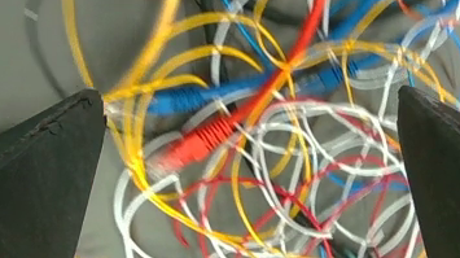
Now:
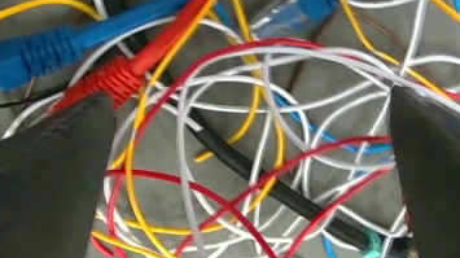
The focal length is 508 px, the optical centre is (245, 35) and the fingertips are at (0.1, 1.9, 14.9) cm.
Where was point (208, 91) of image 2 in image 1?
[266, 134]
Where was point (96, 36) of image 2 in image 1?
[210, 95]
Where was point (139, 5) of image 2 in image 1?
[237, 82]
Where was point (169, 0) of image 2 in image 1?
[254, 81]
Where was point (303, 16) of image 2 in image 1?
[322, 86]
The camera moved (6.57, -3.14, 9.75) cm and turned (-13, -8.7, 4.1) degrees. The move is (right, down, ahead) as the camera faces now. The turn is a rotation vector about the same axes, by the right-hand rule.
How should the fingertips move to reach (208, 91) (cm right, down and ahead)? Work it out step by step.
Match in image 1: (266, 134)
Lens distortion: small
Without the rotation = (266, 134) rotated by (13, 8.7, -4.1) degrees = (347, 14)
Disparity in x = 347 - 208 = 139 px
Pixels from centre = 347 - 245 = 102 px
Depth = (focal length * move right - pixels from centre * move ahead) / disparity = (508 * 6.57 - 102 * 9.75) / 139 = (3337.56 - 994.5) / 139 = 2343.06 / 139 = 16.9 cm
Right of the camera = (x - centre x) * depth / focal length = (208 - 245) * 16.9 / 508 = -1.2 cm
Down from the camera = (y - centre y) * depth / focal length = (91 - 35) * 16.9 / 508 = 1.9 cm
Offset = (right, down, depth) - fingertips = (-1.2, 1.9, 16.9) - (0.1, 1.9, 14.9) = (-1.3, 0.0, 2.0) cm
Between the fingers? maybe
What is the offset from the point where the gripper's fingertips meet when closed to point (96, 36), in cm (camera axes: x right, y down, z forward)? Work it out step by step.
Match in image 1: (210, 95)
Lens distortion: small
Without the rotation = (210, 95) rotated by (13, 8.7, -4.1) degrees = (288, -21)
Disparity in x = 288 - 96 = 192 px
Pixels from centre = 288 - 245 = 43 px
Depth = (focal length * move right - pixels from centre * move ahead) / disparity = (508 * 6.57 - 43 * 9.75) / 192 = (3337.56 - 419.25) / 192 = 2918.31 / 192 = 15.2 cm
Right of the camera = (x - centre x) * depth / focal length = (96 - 245) * 15.2 / 508 = -4.5 cm
Down from the camera = (y - centre y) * depth / focal length = (36 - 35) * 15.2 / 508 = 0.0 cm
Offset = (right, down, depth) - fingertips = (-4.5, 0.0, 15.2) - (0.1, 1.9, 14.9) = (-4.6, -1.9, 0.3) cm
Between the fingers? no
